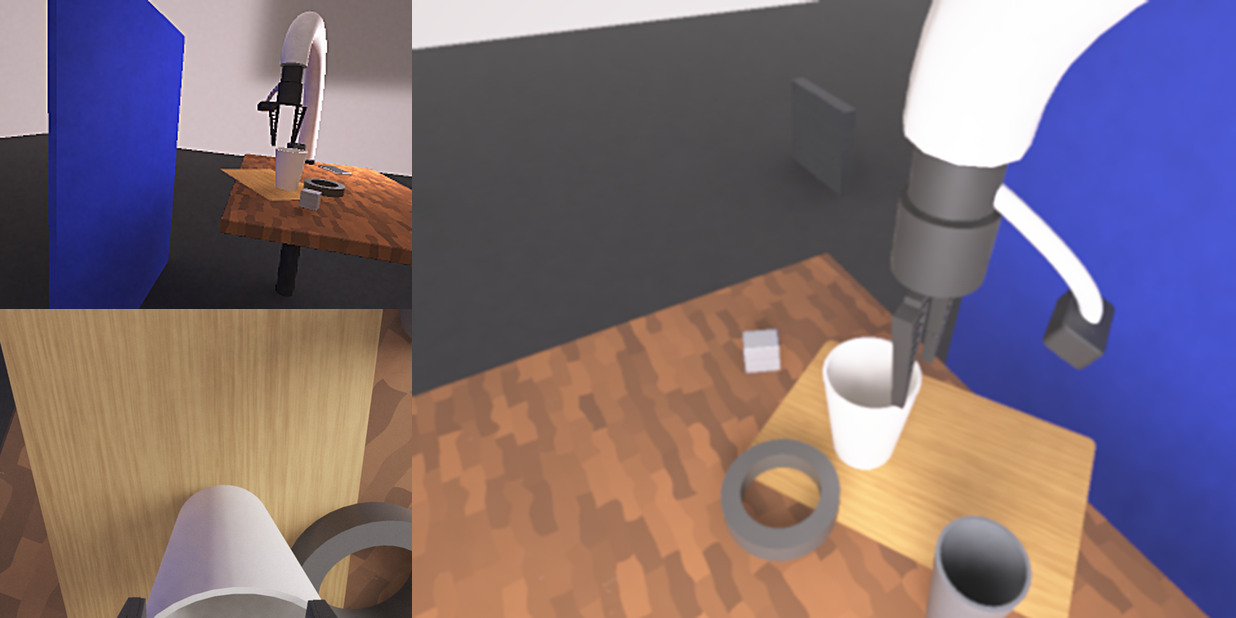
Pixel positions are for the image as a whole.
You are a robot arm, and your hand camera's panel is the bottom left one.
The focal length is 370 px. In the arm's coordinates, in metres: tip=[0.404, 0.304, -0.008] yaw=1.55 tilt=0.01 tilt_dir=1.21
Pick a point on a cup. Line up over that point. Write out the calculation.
Cup: pixel (228, 561)
Where the gripper would land: (221, 555)
Offset right in the picture ≈ 0.003 m
Offset up in the picture ≈ 0.005 m
Picture right, in the arm's axes = (cos(yaw), sin(yaw)) = (cos(1.55), sin(1.55)) = (0.021, 1.000)
Picture up, in the arm's axes = (-sin(yaw), cos(yaw)) = (-1.000, 0.021)
Move = offset right · picture right + offset up · picture up = 0.003 · (0.021, 1.000) + 0.005 · (-1.000, 0.021) = (-0.005, 0.003) m
Target = tip + move = (0.404, 0.304) + (-0.005, 0.003) = (0.399, 0.307) m
Length of the move = √((-0.005)² + 0.003²) = 0.006 m
Already lined up (within 0.02 m)? 0.006 < 0.02, so yes
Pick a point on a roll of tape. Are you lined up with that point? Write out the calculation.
Roll of tape: pixel (354, 536)
Where the gripper would land: (221, 555)
Offset right in the picture ≈ 0.088 m
Offset up in the picture ≈ -0.029 m (measured in the arm's xy plane; from this camera angle, the point appears above the landing spot)
Picture right, in the arm's axes = (cos(yaw), sin(yaw)) = (cos(1.55), sin(1.55)) = (0.021, 1.000)
Picture up, in the arm's axes = (-sin(yaw), cos(yaw)) = (-1.000, 0.021)
Move = offset right · picture right + offset up · picture up = 0.088 · (0.021, 1.000) + (-0.029) · (-1.000, 0.021) = (0.031, 0.087) m
Target = tip + move = (0.404, 0.304) + (0.031, 0.087) = (0.435, 0.391) m
Length of the move = √(0.031² + 0.087²) = 0.092 m
Lined up (within 0.02 m)? 0.092 ≥ 0.02, so no
